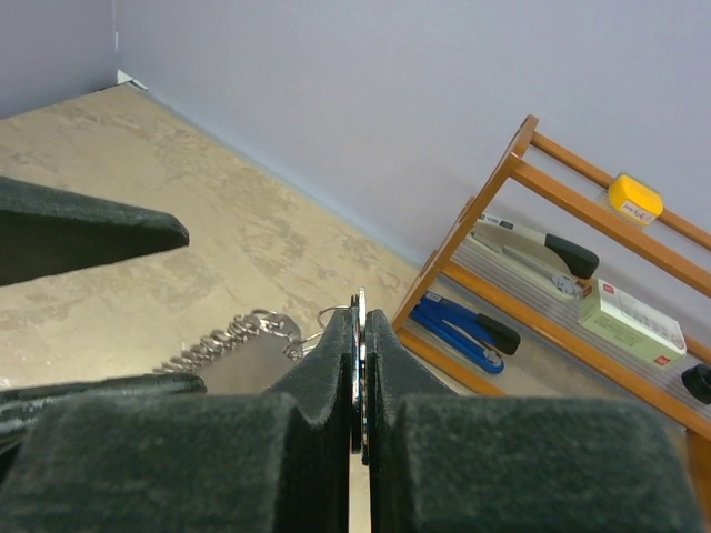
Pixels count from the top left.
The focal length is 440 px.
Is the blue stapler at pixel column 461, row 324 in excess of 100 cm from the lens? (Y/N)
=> N
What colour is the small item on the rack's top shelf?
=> It is yellow.
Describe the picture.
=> Dark gripper fingers reach over a beige surface beside a wooden rack holding several small items, with a plain pale wall behind.
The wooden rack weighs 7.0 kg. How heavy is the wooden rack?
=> 7.0 kg
